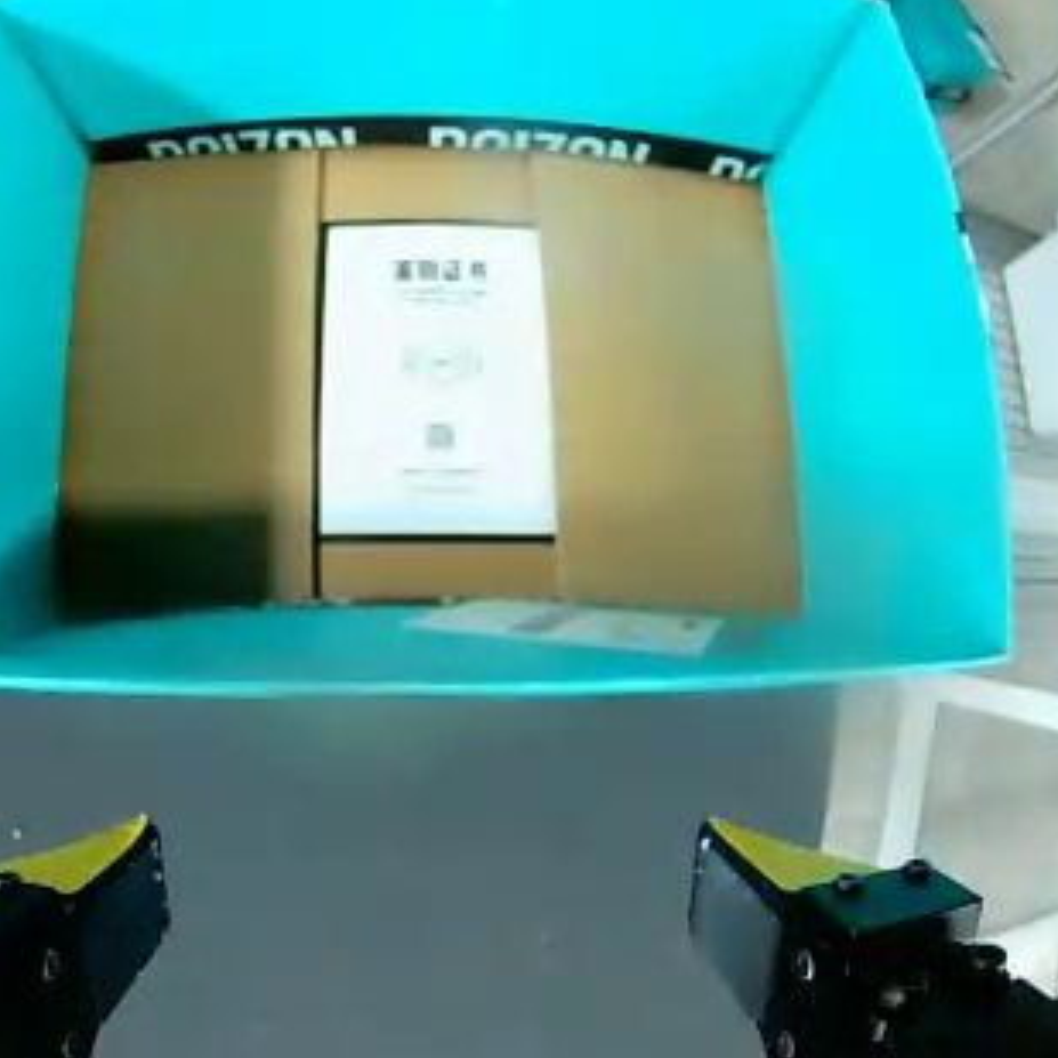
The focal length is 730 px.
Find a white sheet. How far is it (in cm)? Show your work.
Position in the image: (439, 385)
Edges: (320, 381), (549, 381)
Span in the image = 549 - 320 = 229 px
Actual span ≈ 11.4 cm
Distance = focal length × actual span / span in the image = 730 × 11.4 / 229 = 36.3 cm
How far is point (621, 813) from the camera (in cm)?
35.3
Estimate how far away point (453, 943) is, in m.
0.353
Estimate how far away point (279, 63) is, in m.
0.270
